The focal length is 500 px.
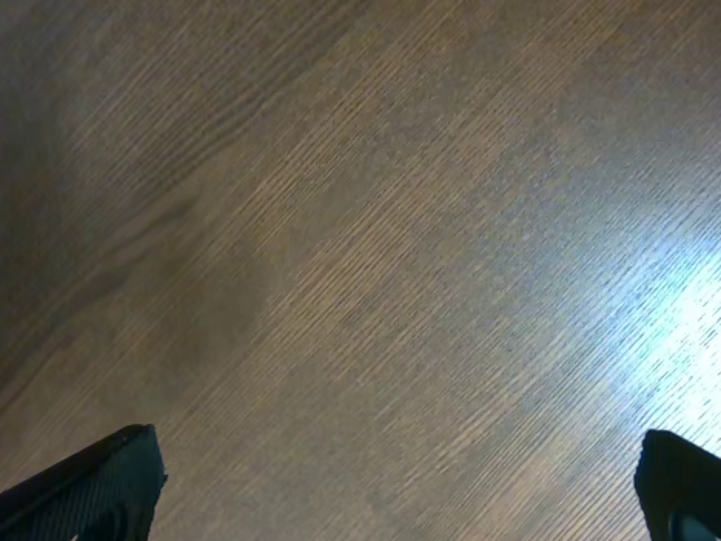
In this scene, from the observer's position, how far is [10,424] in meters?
0.28

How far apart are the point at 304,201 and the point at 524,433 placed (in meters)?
0.17

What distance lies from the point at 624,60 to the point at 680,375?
161mm

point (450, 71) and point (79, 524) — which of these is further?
point (450, 71)

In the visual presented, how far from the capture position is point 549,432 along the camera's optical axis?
0.819 feet

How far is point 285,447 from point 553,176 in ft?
0.65

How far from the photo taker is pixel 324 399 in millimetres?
262

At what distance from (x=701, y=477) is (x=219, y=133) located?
252mm

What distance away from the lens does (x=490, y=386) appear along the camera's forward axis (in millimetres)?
252

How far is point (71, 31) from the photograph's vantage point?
27.3cm

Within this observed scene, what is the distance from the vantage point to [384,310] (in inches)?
10.14

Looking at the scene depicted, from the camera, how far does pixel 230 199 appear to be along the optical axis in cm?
26.5

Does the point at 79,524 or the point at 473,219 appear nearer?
the point at 79,524

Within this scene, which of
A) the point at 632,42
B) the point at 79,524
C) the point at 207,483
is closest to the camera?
the point at 79,524

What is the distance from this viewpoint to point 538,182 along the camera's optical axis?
0.811ft

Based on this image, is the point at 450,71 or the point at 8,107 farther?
the point at 8,107

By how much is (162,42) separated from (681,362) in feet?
1.03

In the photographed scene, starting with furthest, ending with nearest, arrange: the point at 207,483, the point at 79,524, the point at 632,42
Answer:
the point at 207,483
the point at 632,42
the point at 79,524

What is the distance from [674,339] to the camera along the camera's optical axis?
0.24m

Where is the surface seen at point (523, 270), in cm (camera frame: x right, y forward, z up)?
(8.3, 24.9, 0.0)

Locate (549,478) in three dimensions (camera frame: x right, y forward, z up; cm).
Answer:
(9.7, 25.0, -10.7)

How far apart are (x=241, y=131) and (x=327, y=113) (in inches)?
1.81

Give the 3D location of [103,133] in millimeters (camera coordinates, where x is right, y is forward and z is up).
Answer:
(-135, 272, 73)
